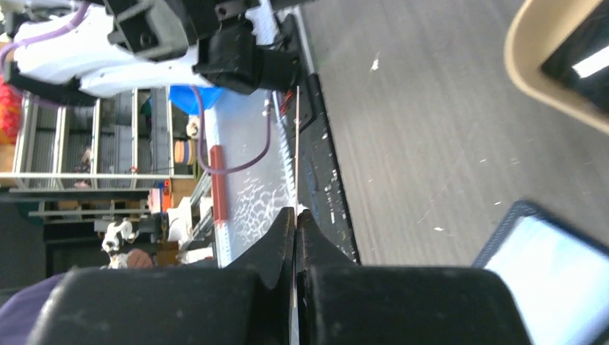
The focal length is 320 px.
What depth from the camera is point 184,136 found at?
387.8 centimetres

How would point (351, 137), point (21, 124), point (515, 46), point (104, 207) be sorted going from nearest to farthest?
1. point (515, 46)
2. point (351, 137)
3. point (21, 124)
4. point (104, 207)

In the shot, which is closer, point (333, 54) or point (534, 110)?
point (534, 110)

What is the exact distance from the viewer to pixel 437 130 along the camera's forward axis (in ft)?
0.944

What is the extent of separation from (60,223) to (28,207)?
1.422 feet

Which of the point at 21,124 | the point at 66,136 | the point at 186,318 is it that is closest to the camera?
the point at 186,318

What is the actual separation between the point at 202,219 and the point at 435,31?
2.609 ft

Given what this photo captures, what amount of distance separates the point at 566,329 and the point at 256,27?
2.102 feet

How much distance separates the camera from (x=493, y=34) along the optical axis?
24.5cm

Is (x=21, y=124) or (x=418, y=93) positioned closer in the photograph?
(x=418, y=93)

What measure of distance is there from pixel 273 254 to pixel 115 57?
39.0cm

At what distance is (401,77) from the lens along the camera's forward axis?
32.5 centimetres

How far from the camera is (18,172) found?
3.063 metres

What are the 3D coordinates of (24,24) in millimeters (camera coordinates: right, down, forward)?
(-350, -185, 393)

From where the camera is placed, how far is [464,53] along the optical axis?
0.874 ft

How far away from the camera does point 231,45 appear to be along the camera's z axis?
1.366 feet

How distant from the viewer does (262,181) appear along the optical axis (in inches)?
24.04

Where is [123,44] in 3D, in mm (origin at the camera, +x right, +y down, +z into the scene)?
(-115, -81, 200)

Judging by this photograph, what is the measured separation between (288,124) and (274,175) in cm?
9.9

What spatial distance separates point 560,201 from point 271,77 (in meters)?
0.375

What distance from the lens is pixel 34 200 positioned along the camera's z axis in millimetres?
3303

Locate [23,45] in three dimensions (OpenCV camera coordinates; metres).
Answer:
(-0.343, -0.155, 0.383)

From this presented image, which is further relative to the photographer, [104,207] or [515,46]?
[104,207]
